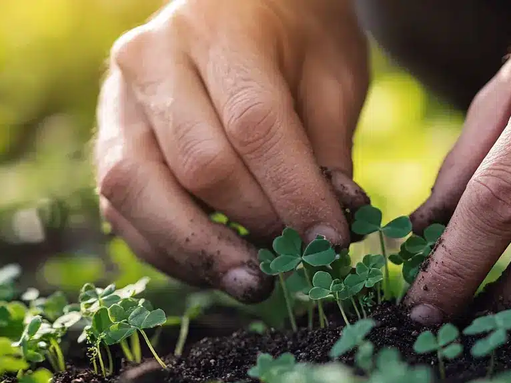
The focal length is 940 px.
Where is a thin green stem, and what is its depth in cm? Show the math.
Position in the image: (385, 263)
Opposite edges: (380, 229), (385, 295)
Apparent size = √((385 − 380)² + (295 − 229)²) = 66 px
Actual size ≈ 2.3 cm
Distance from the camera = focal length × actual size / apparent size = 940 × 2.3 / 66 = 32.8 cm
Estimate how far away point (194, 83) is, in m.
0.334
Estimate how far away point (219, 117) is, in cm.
33.2
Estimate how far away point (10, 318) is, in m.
0.316
